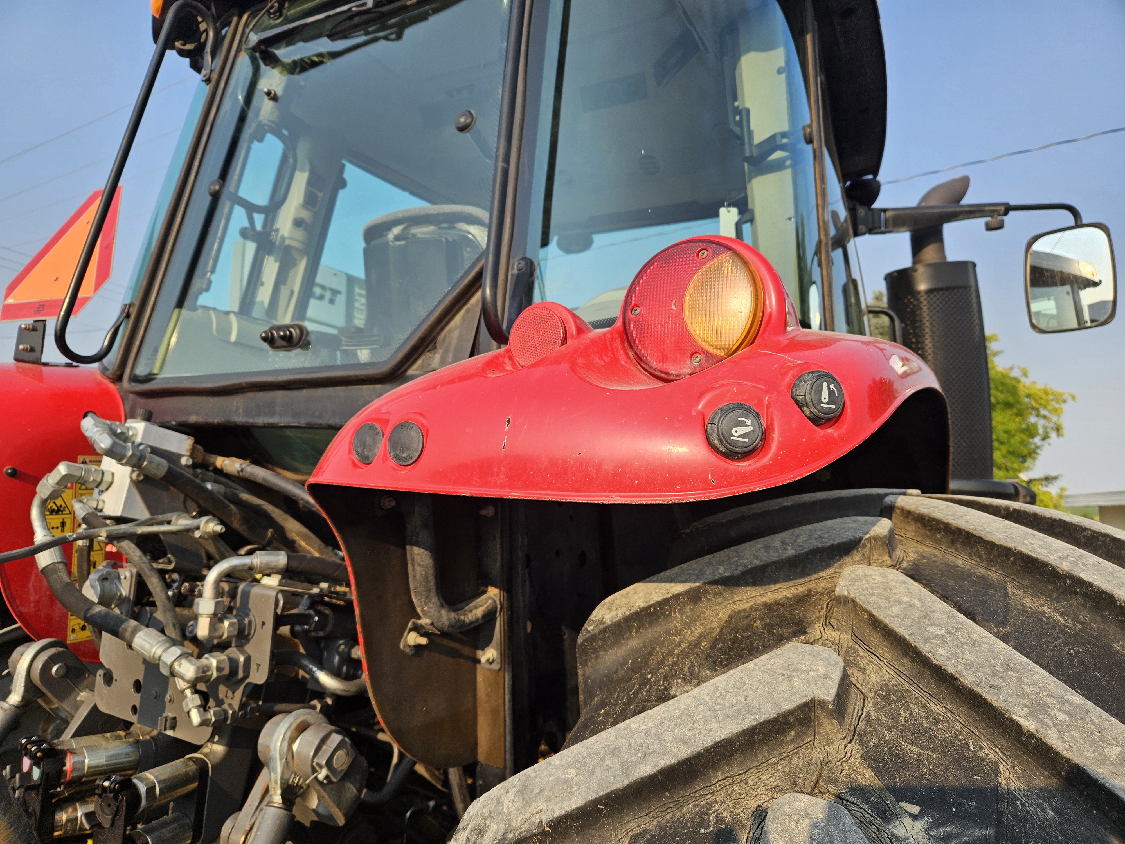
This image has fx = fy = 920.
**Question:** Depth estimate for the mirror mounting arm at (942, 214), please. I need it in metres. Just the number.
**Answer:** 2.3

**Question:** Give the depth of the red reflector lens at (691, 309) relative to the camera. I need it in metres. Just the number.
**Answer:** 1.0

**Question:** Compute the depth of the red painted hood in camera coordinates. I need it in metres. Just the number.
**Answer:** 0.9

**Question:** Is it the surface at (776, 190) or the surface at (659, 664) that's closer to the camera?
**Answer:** surface at (659, 664)

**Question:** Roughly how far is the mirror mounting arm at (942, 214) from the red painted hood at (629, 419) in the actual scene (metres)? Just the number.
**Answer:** 1.7

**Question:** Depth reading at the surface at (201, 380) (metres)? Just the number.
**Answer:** 1.6

